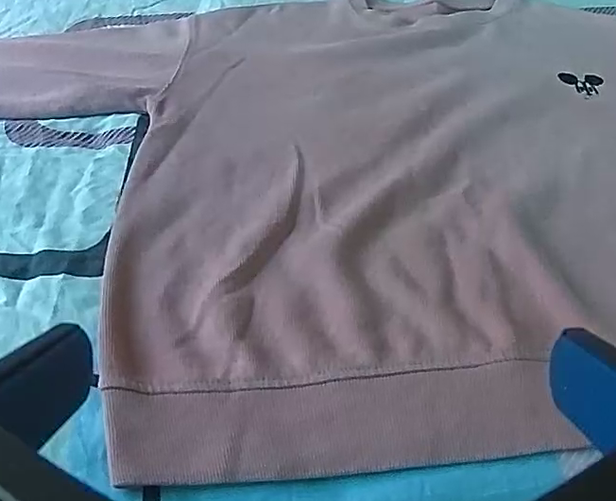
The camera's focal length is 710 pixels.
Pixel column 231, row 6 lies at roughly 0.735 meters from the camera.
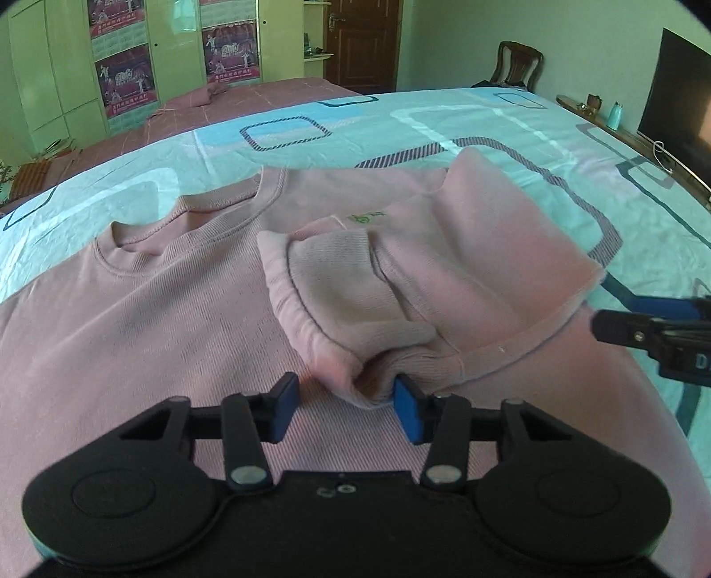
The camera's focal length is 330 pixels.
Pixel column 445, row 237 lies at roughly 0.241 meters from the camera.
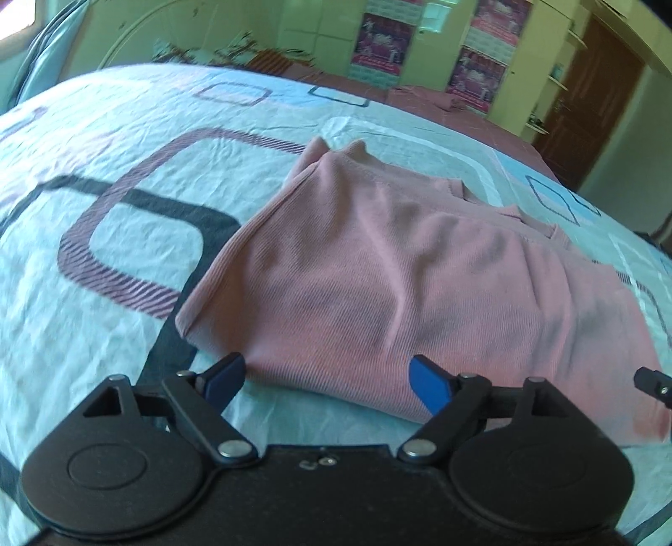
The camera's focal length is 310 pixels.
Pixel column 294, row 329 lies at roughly 0.174 meters from the camera.
